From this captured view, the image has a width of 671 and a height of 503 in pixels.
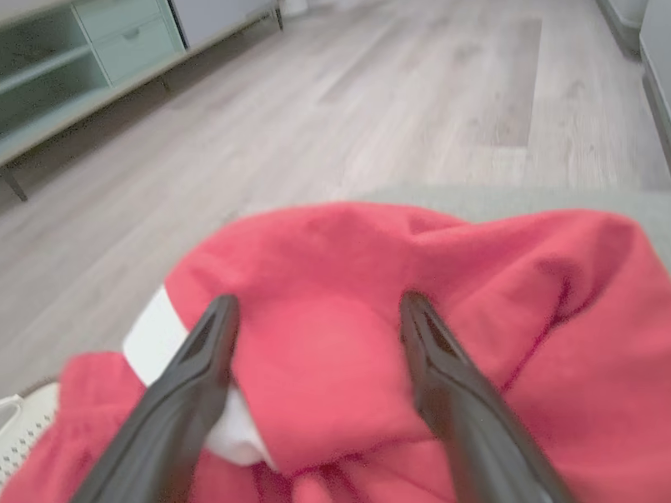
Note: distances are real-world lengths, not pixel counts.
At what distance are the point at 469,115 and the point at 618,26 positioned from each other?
0.662 meters

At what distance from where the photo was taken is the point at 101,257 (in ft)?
3.227

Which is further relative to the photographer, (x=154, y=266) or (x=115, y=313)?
(x=154, y=266)

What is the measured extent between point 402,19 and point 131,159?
1647 mm

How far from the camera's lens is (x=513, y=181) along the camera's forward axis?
0.947 m

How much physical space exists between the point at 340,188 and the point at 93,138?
4.043ft

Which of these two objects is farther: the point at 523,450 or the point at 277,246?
the point at 277,246

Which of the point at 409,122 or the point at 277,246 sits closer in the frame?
the point at 277,246

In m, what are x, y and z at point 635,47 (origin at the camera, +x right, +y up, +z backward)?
(0.974, 0.662, -1.356)

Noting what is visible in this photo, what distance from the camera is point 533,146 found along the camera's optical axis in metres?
1.049

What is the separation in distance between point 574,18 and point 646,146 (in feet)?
3.702

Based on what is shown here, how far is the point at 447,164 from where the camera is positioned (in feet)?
3.426

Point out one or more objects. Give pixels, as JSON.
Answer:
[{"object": "garment", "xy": [326, 372]}]

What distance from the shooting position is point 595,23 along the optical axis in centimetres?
167.3

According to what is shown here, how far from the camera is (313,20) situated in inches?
103.25

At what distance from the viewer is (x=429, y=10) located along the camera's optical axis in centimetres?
232.0

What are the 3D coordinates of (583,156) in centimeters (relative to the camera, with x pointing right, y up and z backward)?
(58.1, 22.3, -97.9)

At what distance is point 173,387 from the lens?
0.073m
